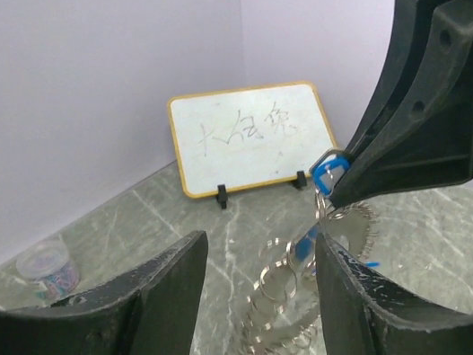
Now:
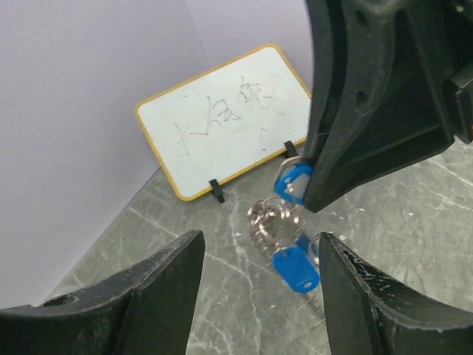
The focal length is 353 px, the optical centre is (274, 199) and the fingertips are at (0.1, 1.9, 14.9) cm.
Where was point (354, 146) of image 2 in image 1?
[394, 153]
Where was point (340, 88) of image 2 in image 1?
[399, 100]
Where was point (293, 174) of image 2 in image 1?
[333, 163]
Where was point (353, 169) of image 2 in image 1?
[383, 176]
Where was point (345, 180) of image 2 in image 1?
[373, 184]
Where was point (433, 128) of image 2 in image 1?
[462, 156]
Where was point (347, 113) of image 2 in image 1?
[400, 119]
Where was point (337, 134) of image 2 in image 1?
[384, 135]
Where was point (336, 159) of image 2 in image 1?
[375, 158]
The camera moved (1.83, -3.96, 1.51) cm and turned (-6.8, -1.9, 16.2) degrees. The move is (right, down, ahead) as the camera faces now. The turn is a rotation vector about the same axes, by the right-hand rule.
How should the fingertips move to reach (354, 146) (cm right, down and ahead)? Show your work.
Same point in image 1: (394, 153)
Lens distortion: small
Without the rotation = (394, 153) rotated by (6.8, 1.9, -16.2) degrees = (386, 74)
Shift in y = 74 - 146 = -72 px
Pixels from centre = 74 - 199 = -125 px
Depth = (focal length * move down - pixels from centre * move ahead) / shift = (353 * (-3.96) - (-125) * 1.51) / (-72) = (-1397.88 - (-188.75)) / (-72) = -1209.13 / (-72) = 16.8 cm
Right of the camera = (x - centre x) * depth / focal length = (354 - 274) * 16.8 / 353 = 3.8 cm
Down from the camera = (y - centre y) * depth / focal length = (146 - 199) * 16.8 / 353 = -2.5 cm
Offset = (right, down, depth) - fingertips = (3.8, -2.5, 16.8) - (0.1, 1.9, 14.9) = (3.7, -4.4, 1.9) cm
Between the fingers? no
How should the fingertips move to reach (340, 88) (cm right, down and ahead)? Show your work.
Same point in image 1: (399, 100)
Lens distortion: small
Without the rotation = (399, 100) rotated by (6.8, 1.9, -16.2) degrees = (378, 17)
Shift in y = 17 - 88 = -71 px
Pixels from centre = 17 - 199 = -182 px
Depth = (focal length * move down - pixels from centre * move ahead) / shift = (353 * (-3.96) - (-182) * 1.51) / (-71) = (-1397.88 - (-274.82)) / (-71) = -1123.06 / (-71) = 15.8 cm
Right of the camera = (x - centre x) * depth / focal length = (340 - 274) * 15.8 / 353 = 3.0 cm
Down from the camera = (y - centre y) * depth / focal length = (88 - 199) * 15.8 / 353 = -5.0 cm
Offset = (right, down, depth) - fingertips = (3.0, -5.0, 15.8) - (0.1, 1.9, 14.9) = (2.9, -6.9, 0.9) cm
Between the fingers? no
